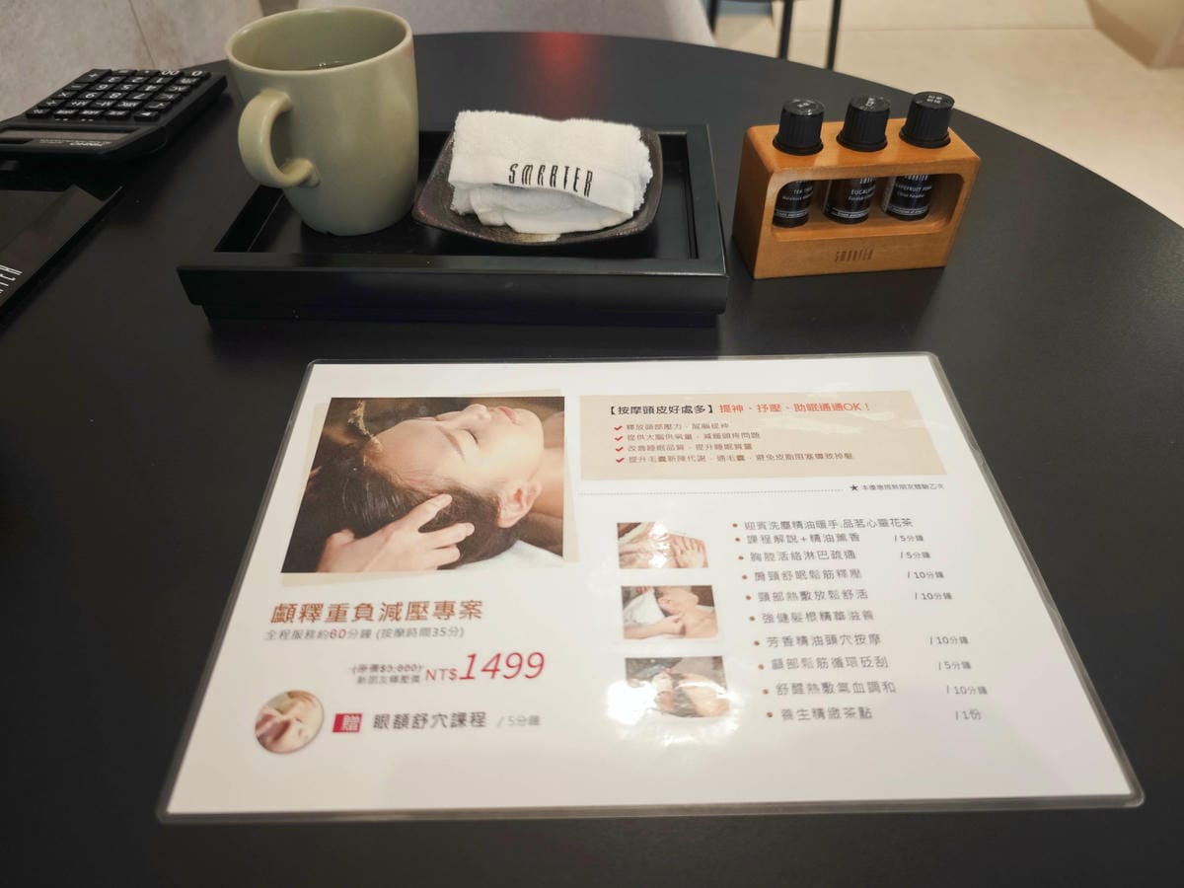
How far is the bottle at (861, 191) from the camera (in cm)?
41.0
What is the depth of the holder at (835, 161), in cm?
42.3
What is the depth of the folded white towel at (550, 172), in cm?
42.9
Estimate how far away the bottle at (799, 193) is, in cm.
40.7
